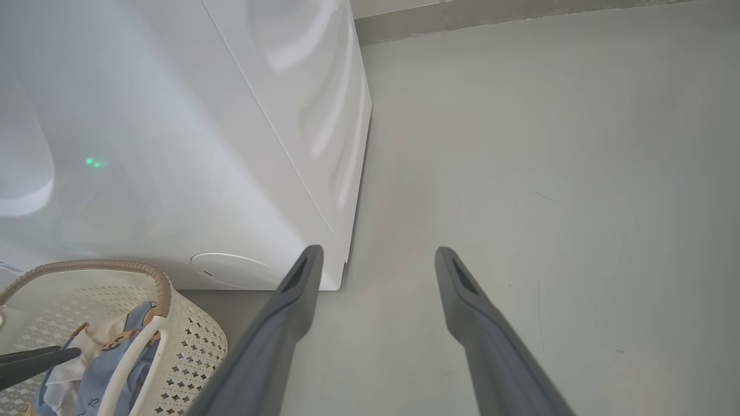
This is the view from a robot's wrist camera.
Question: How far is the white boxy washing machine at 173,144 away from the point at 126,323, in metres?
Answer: About 0.298 m, straight-line.

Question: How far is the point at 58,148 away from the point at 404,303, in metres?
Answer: About 0.341 m, straight-line.

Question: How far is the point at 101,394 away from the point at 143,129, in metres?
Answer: About 0.245 m, straight-line.

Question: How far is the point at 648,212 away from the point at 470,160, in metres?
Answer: About 0.238 m, straight-line.

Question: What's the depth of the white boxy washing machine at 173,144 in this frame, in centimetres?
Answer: The camera is 17.1 cm from the white boxy washing machine at 173,144.

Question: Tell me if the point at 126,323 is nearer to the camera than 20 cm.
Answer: no

